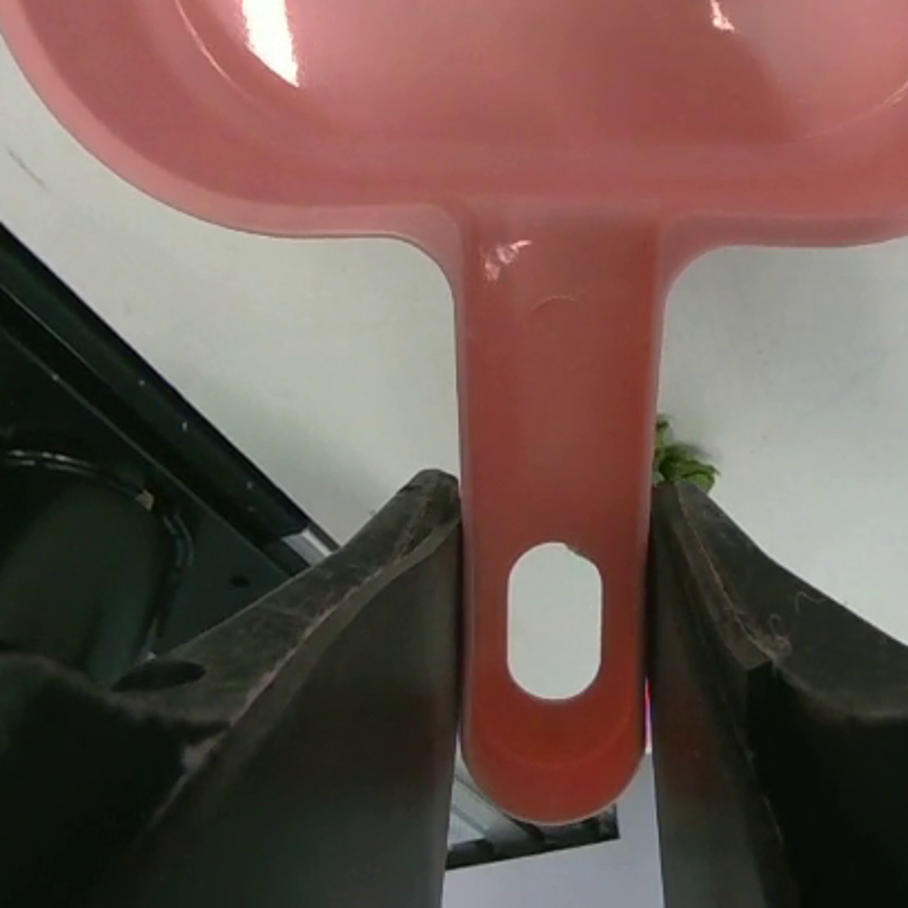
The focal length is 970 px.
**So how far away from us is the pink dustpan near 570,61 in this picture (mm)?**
Depth: 134 millimeters.

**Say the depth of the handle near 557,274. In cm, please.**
Looks like 11.0 centimeters.

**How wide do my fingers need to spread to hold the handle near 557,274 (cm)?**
I'd estimate 2.2 centimeters.

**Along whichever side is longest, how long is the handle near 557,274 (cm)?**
Best guess, 7.3 centimeters.

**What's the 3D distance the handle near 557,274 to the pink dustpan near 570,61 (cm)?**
Straight line: 4.0 centimeters.

